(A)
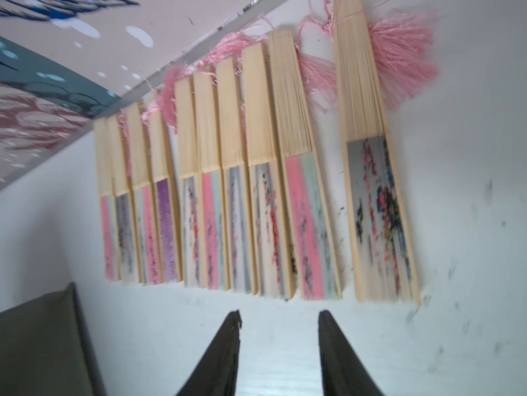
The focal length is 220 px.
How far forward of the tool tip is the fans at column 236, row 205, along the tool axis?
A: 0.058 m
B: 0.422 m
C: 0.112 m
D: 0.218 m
C
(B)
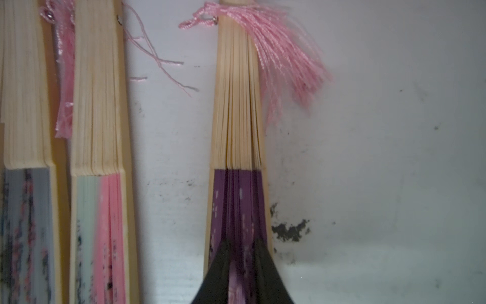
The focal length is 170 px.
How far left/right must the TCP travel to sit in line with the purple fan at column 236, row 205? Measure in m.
Left by 0.003 m.
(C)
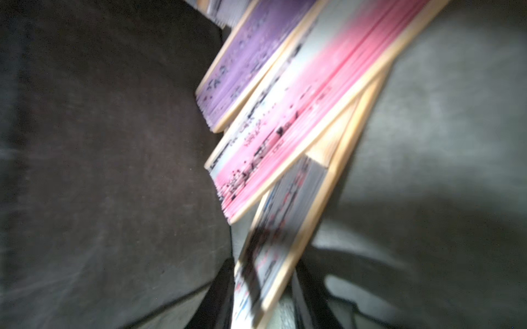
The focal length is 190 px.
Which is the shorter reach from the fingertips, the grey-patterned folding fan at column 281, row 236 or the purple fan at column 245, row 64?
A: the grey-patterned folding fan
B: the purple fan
A
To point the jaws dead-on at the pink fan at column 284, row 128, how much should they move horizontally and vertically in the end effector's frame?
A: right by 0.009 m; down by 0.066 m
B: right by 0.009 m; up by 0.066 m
B
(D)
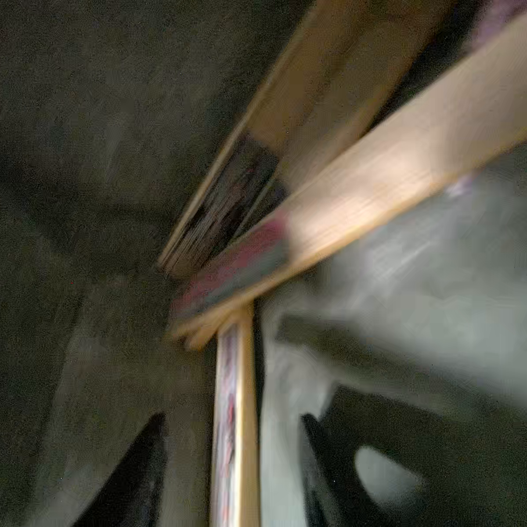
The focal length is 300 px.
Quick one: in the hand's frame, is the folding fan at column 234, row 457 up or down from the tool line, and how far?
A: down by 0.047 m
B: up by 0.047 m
A
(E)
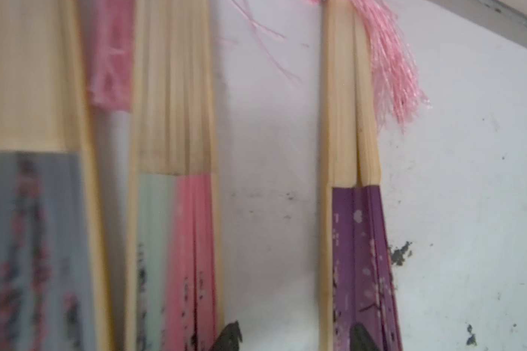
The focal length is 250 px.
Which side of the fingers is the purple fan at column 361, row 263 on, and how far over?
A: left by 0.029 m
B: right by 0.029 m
B
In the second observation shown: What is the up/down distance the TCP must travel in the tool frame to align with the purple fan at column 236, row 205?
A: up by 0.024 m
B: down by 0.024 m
A
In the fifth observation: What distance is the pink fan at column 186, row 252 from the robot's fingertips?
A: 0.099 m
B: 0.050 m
B
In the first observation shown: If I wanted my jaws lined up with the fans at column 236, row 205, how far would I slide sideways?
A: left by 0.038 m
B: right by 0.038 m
A
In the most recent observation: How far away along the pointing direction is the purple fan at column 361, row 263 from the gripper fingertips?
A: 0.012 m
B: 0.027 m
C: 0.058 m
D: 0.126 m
B
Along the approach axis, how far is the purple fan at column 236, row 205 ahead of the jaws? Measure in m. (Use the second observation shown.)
0.006 m.
